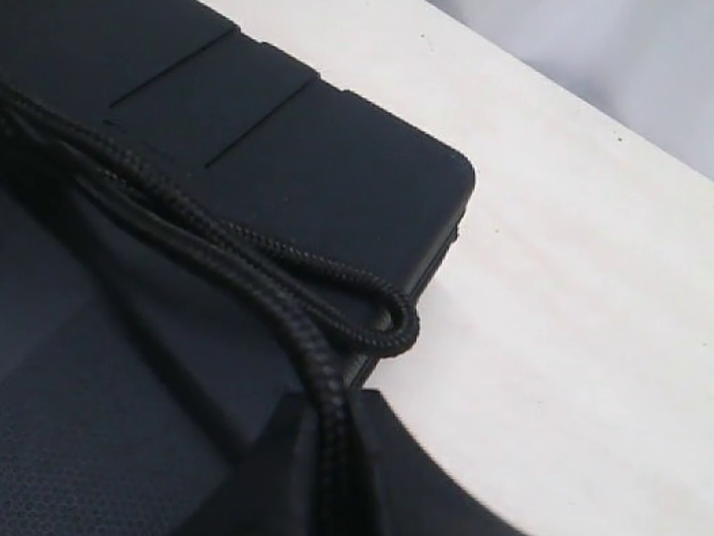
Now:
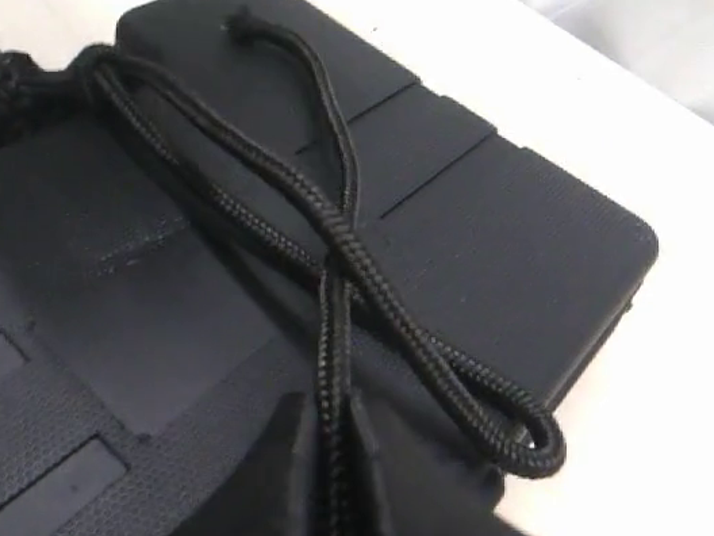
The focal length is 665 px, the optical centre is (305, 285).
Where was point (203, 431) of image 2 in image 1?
[23, 398]
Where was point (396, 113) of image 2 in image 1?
[217, 60]
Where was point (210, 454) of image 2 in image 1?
[32, 421]
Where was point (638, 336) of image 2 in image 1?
[473, 266]
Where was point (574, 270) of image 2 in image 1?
[398, 202]
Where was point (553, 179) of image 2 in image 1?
[375, 118]
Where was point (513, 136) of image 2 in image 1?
[347, 87]
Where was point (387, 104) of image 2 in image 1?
[206, 53]
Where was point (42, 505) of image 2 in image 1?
out of view
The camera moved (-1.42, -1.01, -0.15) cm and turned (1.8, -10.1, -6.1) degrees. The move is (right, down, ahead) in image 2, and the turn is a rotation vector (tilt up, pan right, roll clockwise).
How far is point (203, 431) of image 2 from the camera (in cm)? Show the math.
In image 1: (23, 398)
Lens distortion: small
With the camera's turn undone = (23, 398) rotated by (-1.8, 10.1, 6.1) degrees = (141, 389)
Disparity in x = 141 − 203 = -62 px
Pixels from centre = 141 − 305 = -164 px
Depth = (focal length × move right − pixels from centre × move ahead) / disparity = (665 × (-1.42) − (-164) × (-0.15)) / (-62) = (-944.3 − 24.6) / (-62) = -968.9 / (-62) = 15.6 cm
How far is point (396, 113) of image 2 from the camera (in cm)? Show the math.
In image 1: (217, 60)
Lens distortion: small
With the camera's turn undone = (217, 60) rotated by (-1.8, 10.1, 6.1) degrees = (358, 82)
Disparity in x = 358 − 396 = -38 px
Pixels from centre = 358 − 305 = 53 px
Depth = (focal length × move right − pixels from centre × move ahead) / disparity = (665 × (-1.42) − 53 × (-0.15)) / (-38) = (-944.3 − (-7.95)) / (-38) = -936.35 / (-38) = 24.6 cm
